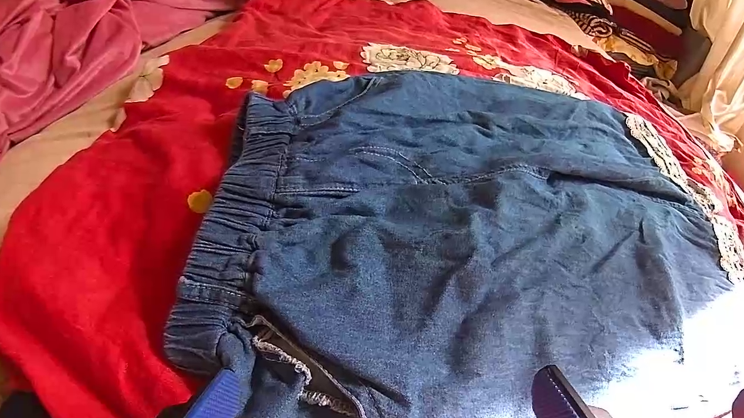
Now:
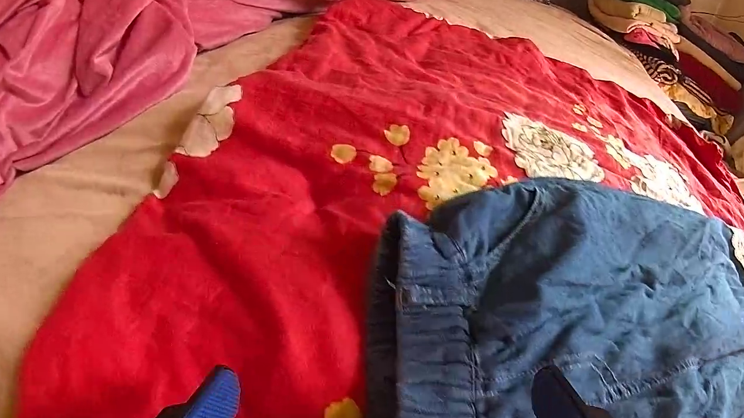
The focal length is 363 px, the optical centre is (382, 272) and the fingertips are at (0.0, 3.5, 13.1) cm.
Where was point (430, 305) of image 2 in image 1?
[263, 134]
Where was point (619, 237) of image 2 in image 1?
[457, 101]
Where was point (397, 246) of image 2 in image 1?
[246, 108]
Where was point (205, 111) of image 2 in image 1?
[144, 73]
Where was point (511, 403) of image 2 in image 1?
[307, 170]
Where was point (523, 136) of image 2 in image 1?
[380, 54]
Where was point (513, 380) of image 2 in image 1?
[310, 159]
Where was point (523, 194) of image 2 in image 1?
[361, 81]
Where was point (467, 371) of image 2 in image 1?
[277, 157]
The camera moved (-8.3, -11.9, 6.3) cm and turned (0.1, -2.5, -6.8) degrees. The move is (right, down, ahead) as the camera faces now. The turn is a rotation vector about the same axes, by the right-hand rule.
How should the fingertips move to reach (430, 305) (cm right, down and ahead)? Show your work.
Match in image 1: (263, 134)
Lens distortion: too large to triangulate
Depth by eye ≈ 16.8 cm
Right of the camera = (x − centre x) × depth / focal length = (430 − 382) × 16.8 / 363 = 2.2 cm
Down from the camera = (y − centre y) × depth / focal length = (305 − 272) × 16.8 / 363 = 1.5 cm
Offset = (right, down, depth) − fingertips = (2.2, 1.5, 16.8) − (0.0, 3.5, 13.1) = (2.2, -2.0, 3.7) cm
Between the fingers? no
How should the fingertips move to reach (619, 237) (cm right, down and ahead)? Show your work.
Match in image 1: (457, 101)
Lens distortion: too large to triangulate
Depth by eye ≈ 23.1 cm
Right of the camera ≈ 17.9 cm
Down from the camera ≈ -2.7 cm
Offset = (right, down, depth) − fingertips = (17.9, -2.7, 23.1) − (0.0, 3.5, 13.1) = (17.9, -6.2, 10.0) cm
Between the fingers? no
